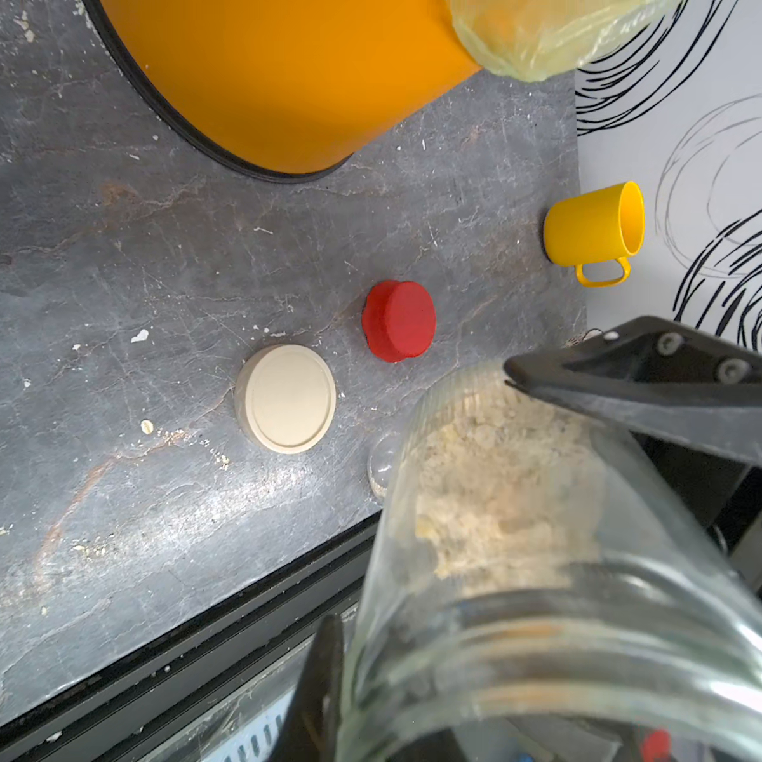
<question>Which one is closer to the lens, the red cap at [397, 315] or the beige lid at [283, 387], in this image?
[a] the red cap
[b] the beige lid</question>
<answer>b</answer>
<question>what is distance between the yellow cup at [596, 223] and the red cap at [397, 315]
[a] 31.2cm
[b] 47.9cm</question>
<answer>a</answer>
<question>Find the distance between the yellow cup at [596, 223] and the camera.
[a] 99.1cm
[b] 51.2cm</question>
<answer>b</answer>
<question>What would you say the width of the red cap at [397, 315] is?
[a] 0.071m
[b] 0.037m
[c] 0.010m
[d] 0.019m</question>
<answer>a</answer>
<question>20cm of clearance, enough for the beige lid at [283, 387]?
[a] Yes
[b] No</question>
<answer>a</answer>
